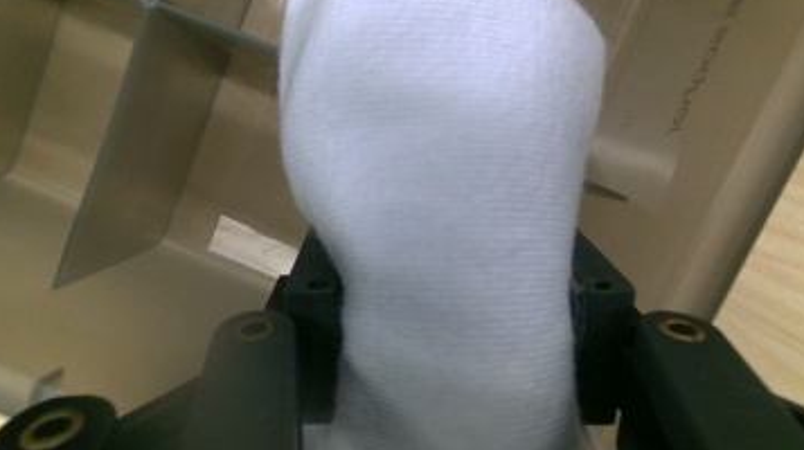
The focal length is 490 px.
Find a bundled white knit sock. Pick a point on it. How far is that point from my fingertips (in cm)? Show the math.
Where the fingertips would meet: pixel (432, 246), depth ≈ 11.2 cm
Bundled white knit sock: pixel (440, 174), depth ≈ 7.1 cm
Ahead = object depth - fingertip depth = 7.1 - 11.2 = -4.1 cm
Right of the fingertips ≈ -0.2 cm
Down from the fingertips ≈ -1.3 cm
Straight-line distance = √(ahead² + right² + down²) = √((-4.1)² + (-0.2)² + (-1.3)²) = 4.3 cm
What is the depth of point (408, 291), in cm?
7.4
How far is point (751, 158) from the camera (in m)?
0.08
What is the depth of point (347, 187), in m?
0.07
